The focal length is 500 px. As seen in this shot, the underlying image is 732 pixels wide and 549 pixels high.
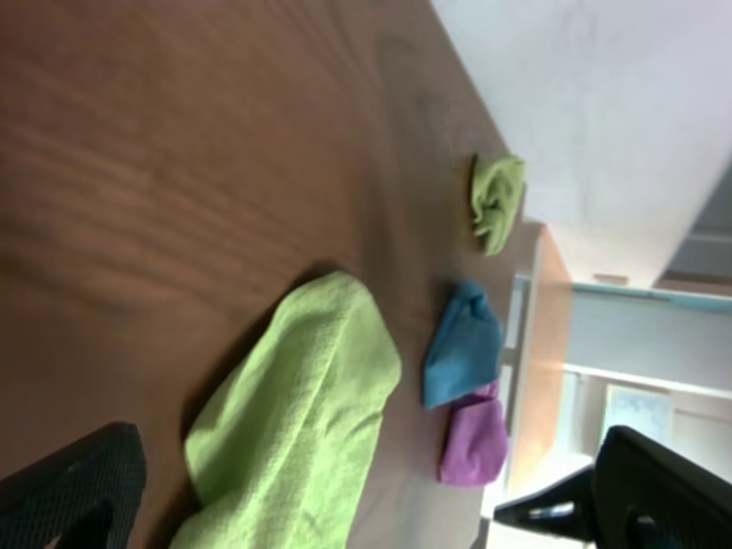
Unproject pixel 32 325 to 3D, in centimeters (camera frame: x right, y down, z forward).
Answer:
(-13.5, 2.1, 19.9)

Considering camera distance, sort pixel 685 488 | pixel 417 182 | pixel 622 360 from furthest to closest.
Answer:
pixel 622 360, pixel 417 182, pixel 685 488

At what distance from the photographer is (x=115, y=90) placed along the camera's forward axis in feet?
0.717

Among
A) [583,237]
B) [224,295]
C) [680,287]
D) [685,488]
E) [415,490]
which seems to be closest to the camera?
[685,488]

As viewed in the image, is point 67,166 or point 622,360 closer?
point 67,166

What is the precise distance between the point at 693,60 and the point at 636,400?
3.321m

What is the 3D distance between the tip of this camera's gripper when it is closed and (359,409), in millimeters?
372

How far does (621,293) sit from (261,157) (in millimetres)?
3321

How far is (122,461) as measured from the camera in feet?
0.295

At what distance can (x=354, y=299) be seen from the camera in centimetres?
38.7

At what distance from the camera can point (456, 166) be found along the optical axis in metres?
0.669

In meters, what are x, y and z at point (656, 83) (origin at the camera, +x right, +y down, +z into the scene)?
(0.382, -0.251, 0.645)

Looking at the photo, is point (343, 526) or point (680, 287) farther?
point (680, 287)

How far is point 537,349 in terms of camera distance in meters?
1.556

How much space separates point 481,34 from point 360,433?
0.476 metres

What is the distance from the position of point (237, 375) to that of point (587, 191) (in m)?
1.022

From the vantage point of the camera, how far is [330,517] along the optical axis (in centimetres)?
43.2

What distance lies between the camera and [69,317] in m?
0.212

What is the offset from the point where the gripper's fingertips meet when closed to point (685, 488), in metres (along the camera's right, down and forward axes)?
(0.046, -0.004, -0.027)

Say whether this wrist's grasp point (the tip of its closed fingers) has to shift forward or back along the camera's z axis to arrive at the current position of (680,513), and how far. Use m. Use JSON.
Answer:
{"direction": "back", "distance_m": 0.026}

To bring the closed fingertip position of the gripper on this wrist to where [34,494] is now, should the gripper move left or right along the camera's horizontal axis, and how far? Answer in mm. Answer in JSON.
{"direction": "left", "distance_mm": 44}

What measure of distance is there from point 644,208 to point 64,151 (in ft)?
4.067

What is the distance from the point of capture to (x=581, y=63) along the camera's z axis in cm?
62.6

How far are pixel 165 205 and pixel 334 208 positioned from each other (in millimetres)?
167

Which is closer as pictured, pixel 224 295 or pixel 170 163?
pixel 170 163

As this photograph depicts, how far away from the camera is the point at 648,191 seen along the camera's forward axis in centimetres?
105.0

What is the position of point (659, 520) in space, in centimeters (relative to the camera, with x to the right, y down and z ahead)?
(4.5, 3.8, 7.5)
